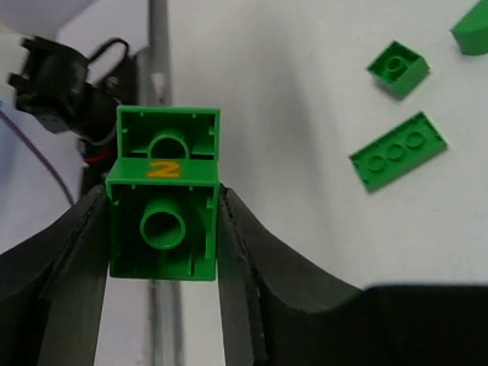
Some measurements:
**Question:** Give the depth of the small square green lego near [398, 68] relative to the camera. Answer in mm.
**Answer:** 371 millimetres

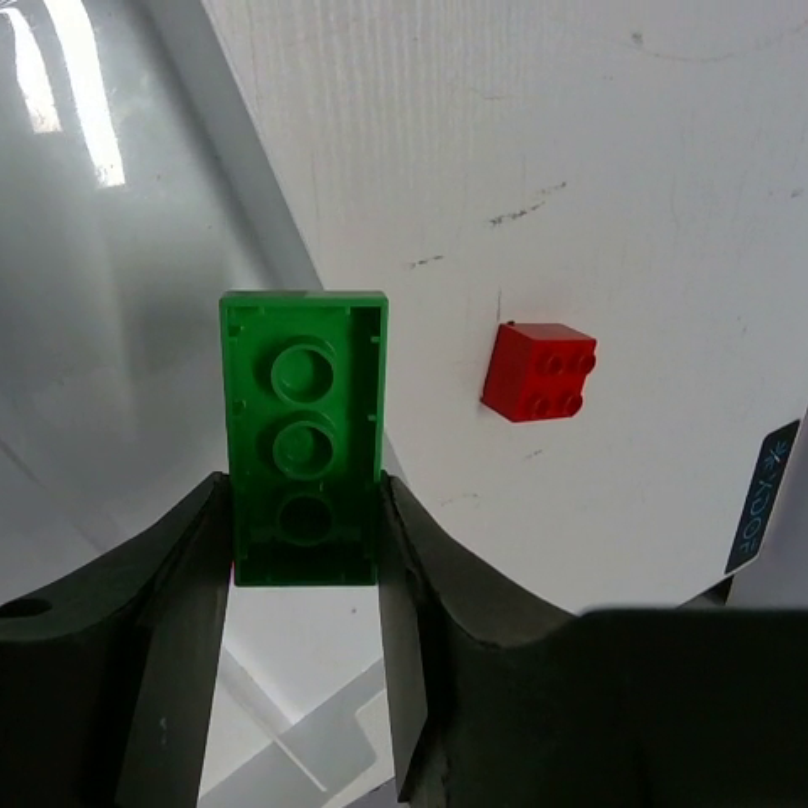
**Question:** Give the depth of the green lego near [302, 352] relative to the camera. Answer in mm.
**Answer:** 129 millimetres

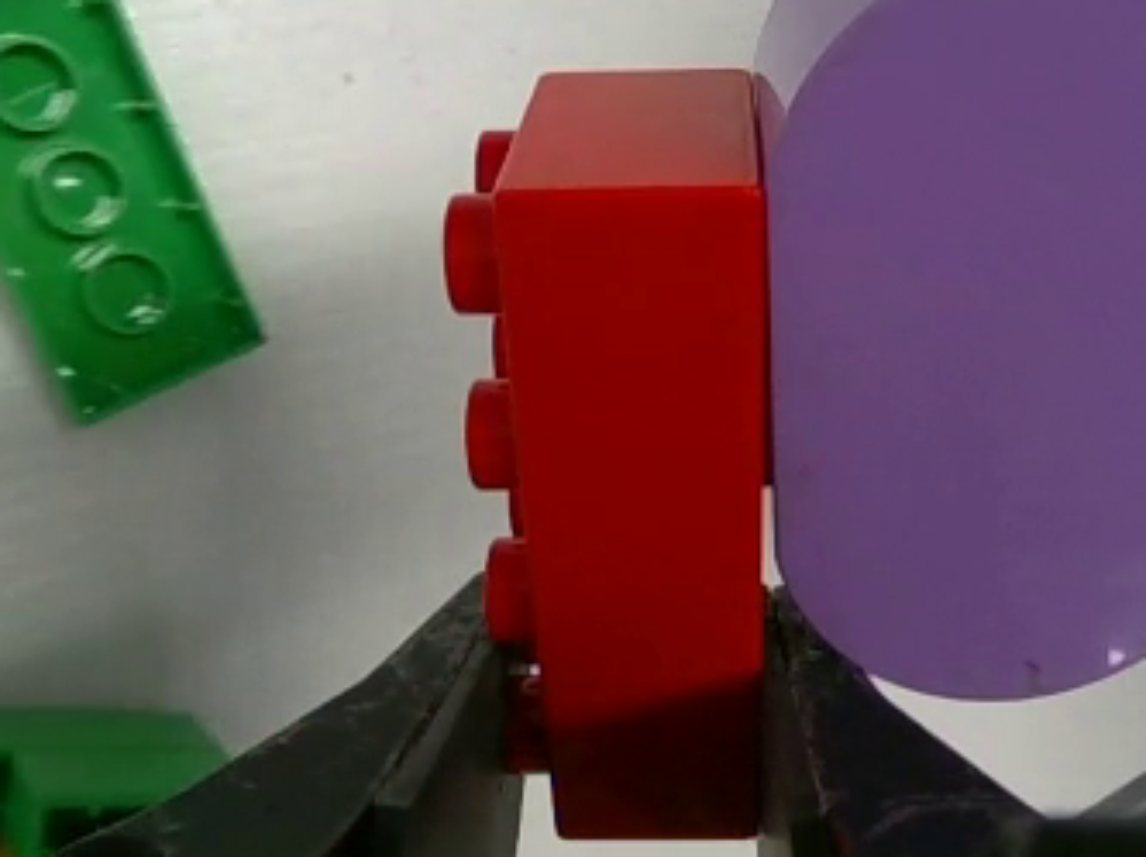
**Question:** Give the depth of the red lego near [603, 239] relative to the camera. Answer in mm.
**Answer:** 94 millimetres

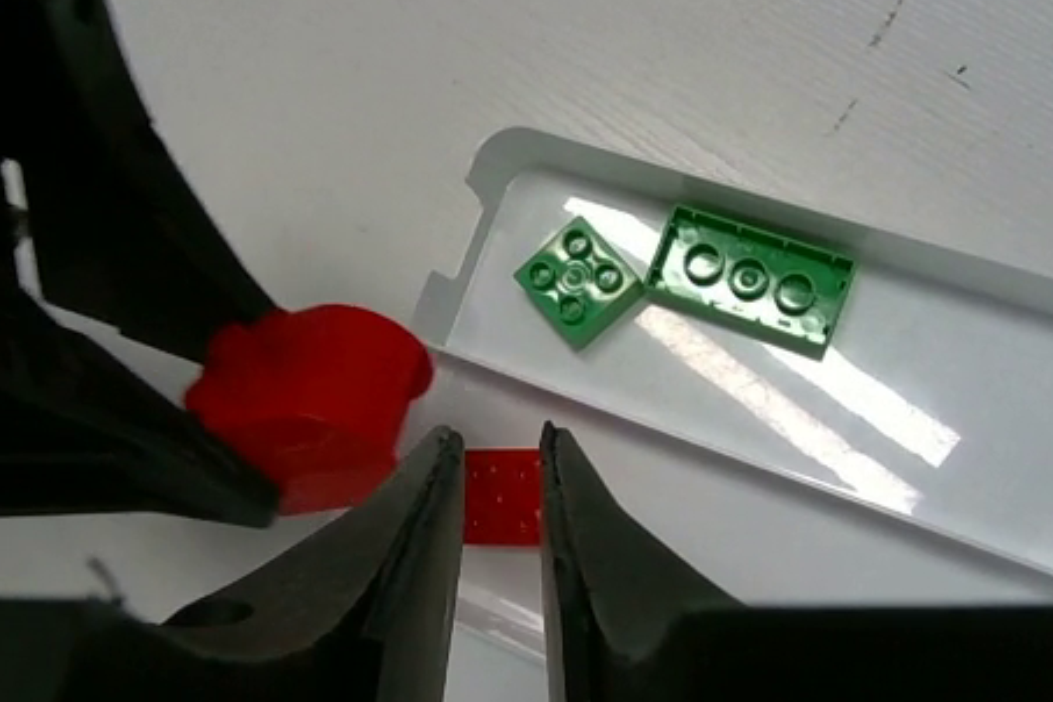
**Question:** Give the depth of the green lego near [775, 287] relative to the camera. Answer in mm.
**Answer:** 300 millimetres

